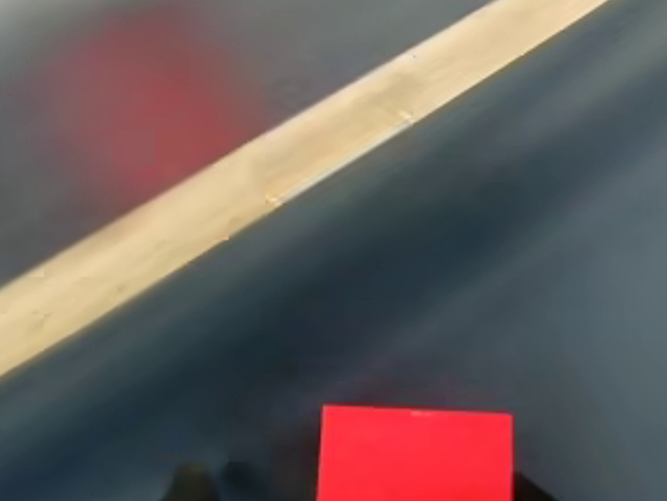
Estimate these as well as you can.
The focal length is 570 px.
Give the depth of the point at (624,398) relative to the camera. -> Roughly 12.6 centimeters from the viewpoint.
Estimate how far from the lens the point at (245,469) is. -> I'd estimate 13.0 centimeters.
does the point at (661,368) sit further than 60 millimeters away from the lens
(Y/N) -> Y
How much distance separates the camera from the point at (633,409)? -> 12.5 centimeters from the camera.
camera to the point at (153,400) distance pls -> Approximately 13.8 centimeters.
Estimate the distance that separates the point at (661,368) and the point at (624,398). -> The distance is about 1.2 centimeters.
